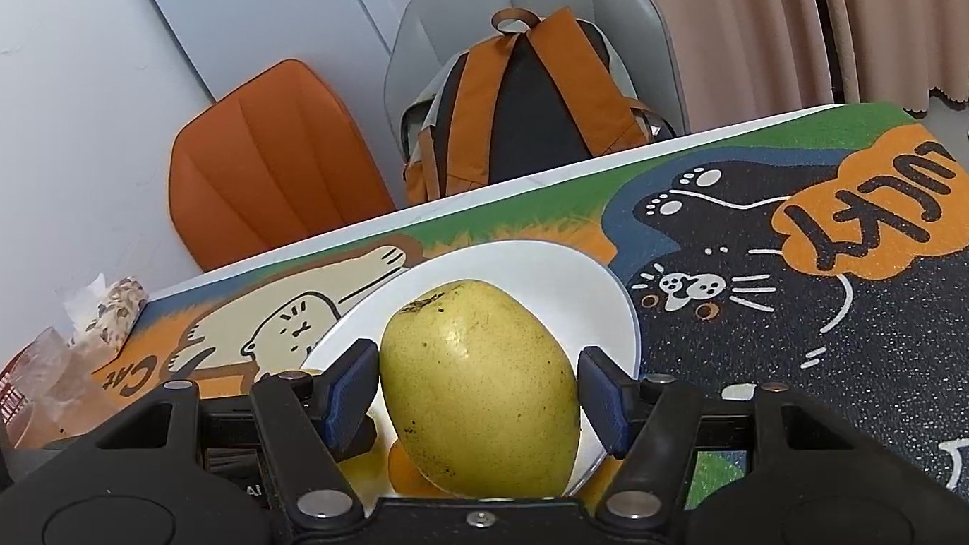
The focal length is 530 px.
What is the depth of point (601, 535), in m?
0.05
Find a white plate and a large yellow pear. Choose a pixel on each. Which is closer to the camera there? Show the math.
White plate: at (576, 299), depth ≈ 27.0 cm
Large yellow pear: at (478, 385), depth ≈ 11.9 cm
Comparison: 11.9 < 27.0
Closer: large yellow pear
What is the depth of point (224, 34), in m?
1.06
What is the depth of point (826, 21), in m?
1.18
